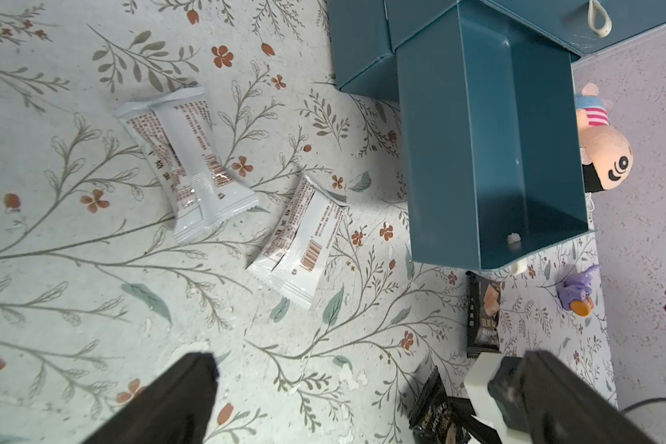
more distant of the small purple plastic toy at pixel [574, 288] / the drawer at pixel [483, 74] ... small purple plastic toy
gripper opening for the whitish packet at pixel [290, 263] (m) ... 0.043
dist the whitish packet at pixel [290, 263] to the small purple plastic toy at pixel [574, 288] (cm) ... 46.2
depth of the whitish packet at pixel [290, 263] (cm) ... 24.1
